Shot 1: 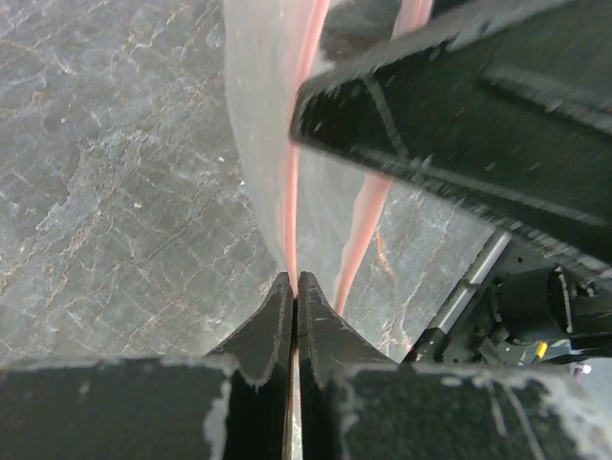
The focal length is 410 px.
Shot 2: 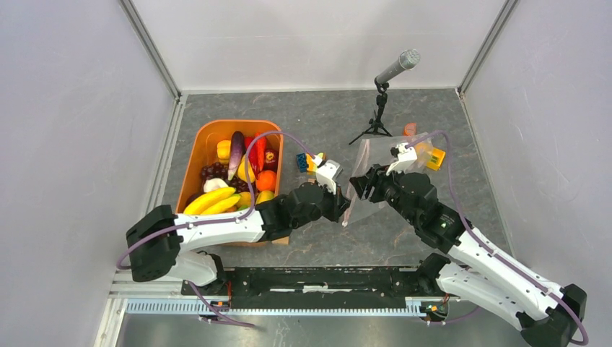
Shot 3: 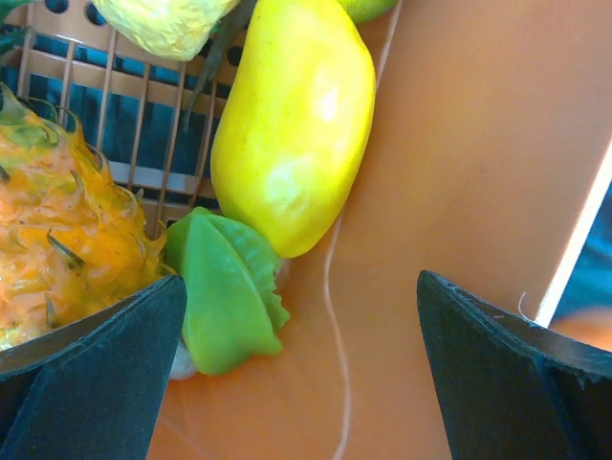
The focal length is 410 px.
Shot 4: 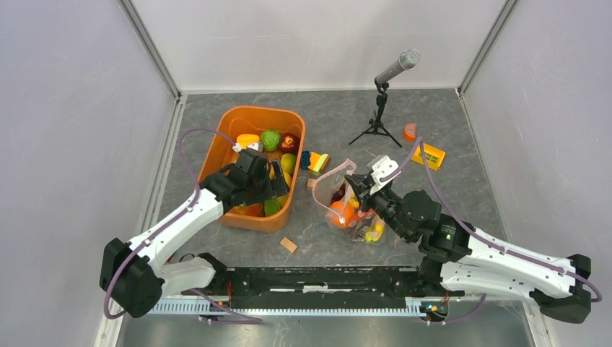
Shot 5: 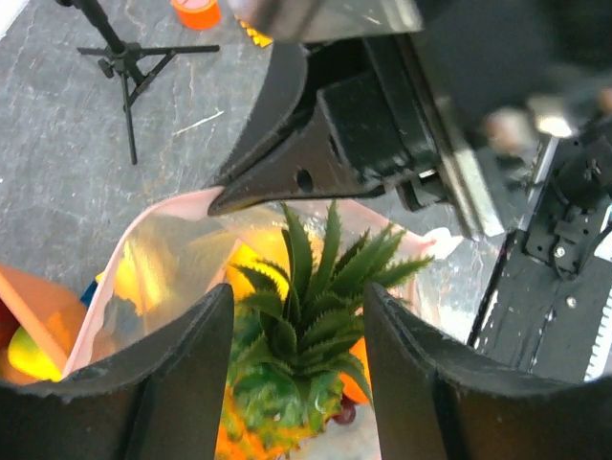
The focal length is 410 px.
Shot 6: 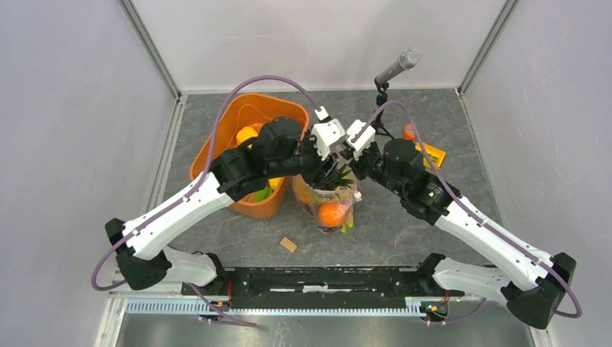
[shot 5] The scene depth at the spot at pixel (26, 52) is 54.5 centimetres.
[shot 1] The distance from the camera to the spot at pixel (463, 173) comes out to 8.0 centimetres.
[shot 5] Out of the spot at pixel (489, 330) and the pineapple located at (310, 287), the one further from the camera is the spot at pixel (489, 330).
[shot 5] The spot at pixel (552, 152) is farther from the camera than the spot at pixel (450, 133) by 39.4 centimetres.
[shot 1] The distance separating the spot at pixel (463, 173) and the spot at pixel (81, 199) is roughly 25.8 centimetres.
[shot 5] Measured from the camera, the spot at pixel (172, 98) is 52.1 centimetres away.
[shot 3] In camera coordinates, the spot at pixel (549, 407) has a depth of 7.0 centimetres.
